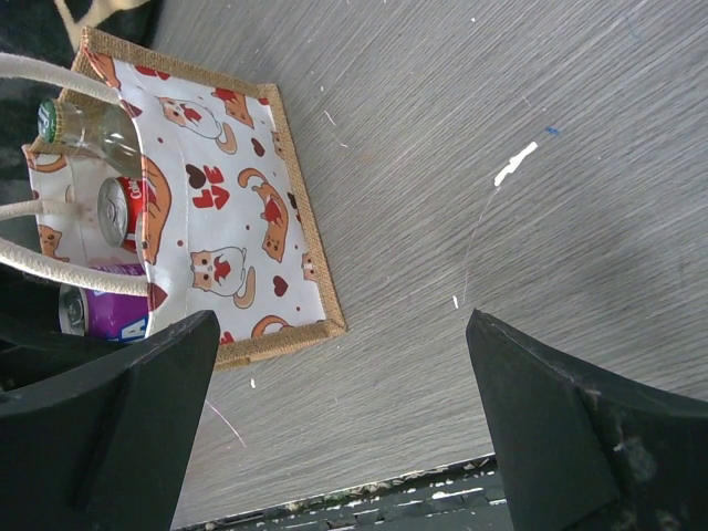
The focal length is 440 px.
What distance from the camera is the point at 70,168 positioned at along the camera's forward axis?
0.351 meters

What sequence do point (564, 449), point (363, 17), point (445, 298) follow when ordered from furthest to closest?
point (363, 17) → point (445, 298) → point (564, 449)

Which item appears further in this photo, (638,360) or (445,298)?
(445,298)

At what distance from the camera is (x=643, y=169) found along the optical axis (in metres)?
0.212

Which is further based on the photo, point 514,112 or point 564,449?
point 514,112

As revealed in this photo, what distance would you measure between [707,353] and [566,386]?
17.2 cm

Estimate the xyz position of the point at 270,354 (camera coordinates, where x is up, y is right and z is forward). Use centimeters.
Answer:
(-5.9, -5.4, 30.5)

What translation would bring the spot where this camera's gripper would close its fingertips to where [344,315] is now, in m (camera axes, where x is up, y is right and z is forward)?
(-0.017, -0.001, 0.190)

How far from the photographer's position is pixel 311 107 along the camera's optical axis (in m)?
0.348

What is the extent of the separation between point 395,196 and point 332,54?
0.411 ft

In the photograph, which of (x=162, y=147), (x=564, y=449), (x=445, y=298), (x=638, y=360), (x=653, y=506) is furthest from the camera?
(x=445, y=298)

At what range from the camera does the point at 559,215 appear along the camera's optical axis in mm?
238

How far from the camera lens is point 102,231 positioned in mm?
345

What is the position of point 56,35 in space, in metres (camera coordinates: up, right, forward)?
(0.226, -0.280, 0.414)

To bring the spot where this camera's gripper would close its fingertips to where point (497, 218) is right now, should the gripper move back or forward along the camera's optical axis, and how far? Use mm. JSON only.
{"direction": "forward", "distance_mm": 110}

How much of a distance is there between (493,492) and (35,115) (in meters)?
0.550

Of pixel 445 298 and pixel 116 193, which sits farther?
pixel 116 193

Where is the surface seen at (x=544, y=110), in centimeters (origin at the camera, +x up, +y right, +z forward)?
(8.9, 10.9, 23.9)

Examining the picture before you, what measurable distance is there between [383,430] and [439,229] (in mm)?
154

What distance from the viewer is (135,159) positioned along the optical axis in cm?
29.1

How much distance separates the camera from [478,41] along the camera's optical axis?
0.259 m

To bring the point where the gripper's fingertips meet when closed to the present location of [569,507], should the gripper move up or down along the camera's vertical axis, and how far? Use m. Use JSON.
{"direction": "down", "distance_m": 0.028}

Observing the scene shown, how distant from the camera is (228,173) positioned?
11.46 inches

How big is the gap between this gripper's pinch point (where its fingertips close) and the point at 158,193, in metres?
0.149

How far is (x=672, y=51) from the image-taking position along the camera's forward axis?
0.202 m

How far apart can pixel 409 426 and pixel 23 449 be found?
0.905ft

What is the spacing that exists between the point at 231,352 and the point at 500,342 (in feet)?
0.611
